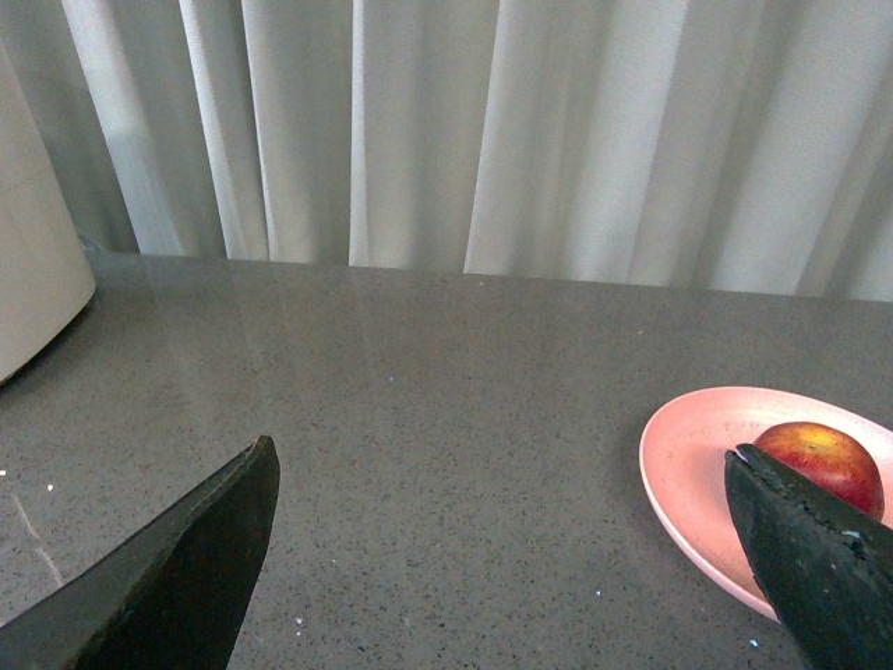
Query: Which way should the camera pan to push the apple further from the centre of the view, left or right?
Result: left
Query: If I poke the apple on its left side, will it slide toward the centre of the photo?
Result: no
